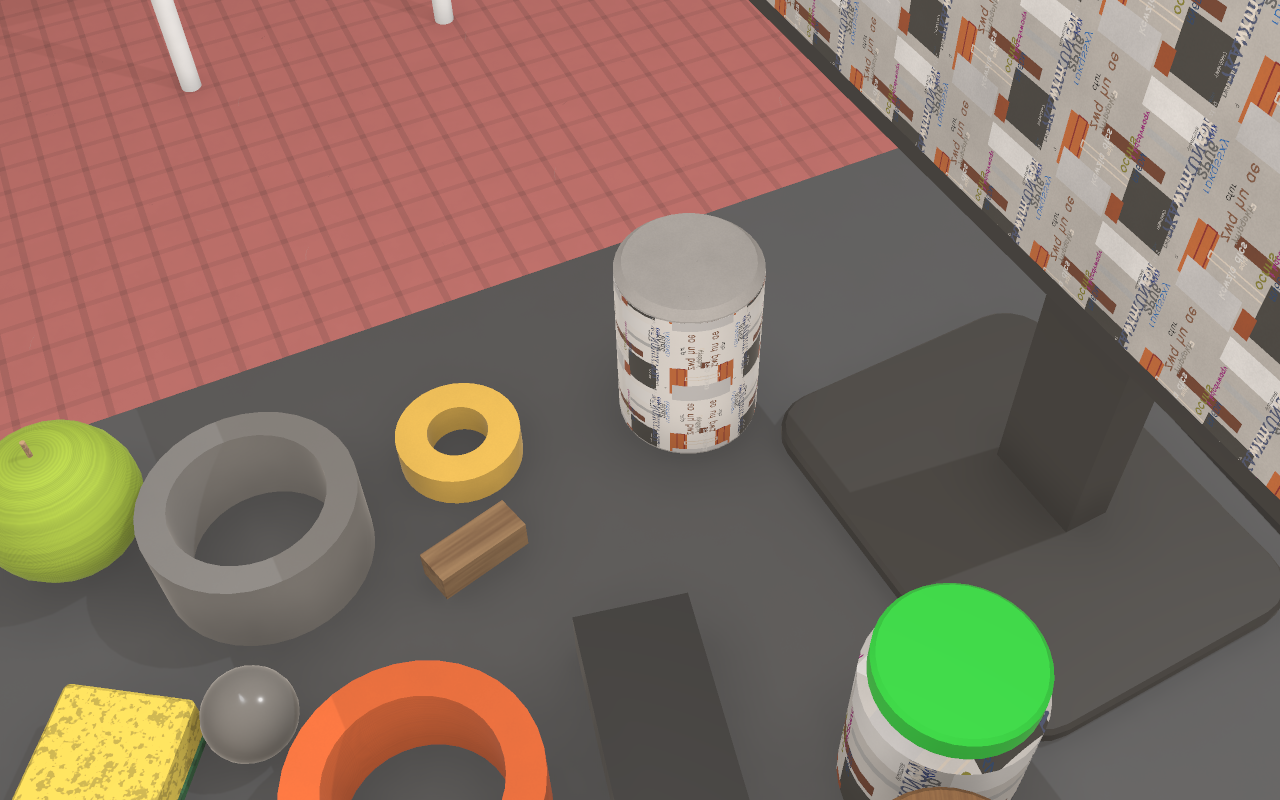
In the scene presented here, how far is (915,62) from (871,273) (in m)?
0.20

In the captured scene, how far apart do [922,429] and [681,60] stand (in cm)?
133.2

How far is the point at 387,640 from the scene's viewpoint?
64.2 centimetres

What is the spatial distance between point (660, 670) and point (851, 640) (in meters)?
0.10

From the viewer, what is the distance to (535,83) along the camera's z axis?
6.254ft

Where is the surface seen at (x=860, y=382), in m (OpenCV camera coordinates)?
(0.119, -0.009, 0.725)

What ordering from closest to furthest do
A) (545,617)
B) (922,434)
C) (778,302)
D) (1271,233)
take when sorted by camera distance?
(1271,233) < (545,617) < (922,434) < (778,302)

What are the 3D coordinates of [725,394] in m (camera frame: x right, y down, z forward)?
(0.043, -0.003, 0.674)

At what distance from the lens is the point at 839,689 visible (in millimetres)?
621

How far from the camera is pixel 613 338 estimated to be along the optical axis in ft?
2.50

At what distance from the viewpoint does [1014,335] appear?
744mm

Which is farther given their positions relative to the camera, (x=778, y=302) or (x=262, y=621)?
(x=778, y=302)

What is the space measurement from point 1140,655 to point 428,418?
0.37m

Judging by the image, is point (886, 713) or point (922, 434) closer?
point (886, 713)

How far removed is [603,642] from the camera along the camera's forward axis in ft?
1.99

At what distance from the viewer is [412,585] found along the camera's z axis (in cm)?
66.2

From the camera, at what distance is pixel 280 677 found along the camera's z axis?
596 mm
